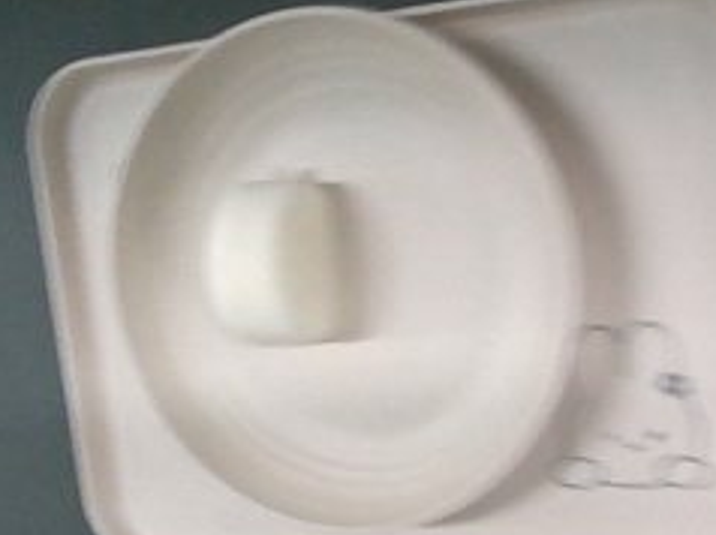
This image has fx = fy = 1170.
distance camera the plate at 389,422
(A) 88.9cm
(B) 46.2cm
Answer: (B)
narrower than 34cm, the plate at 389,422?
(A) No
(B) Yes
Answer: (B)
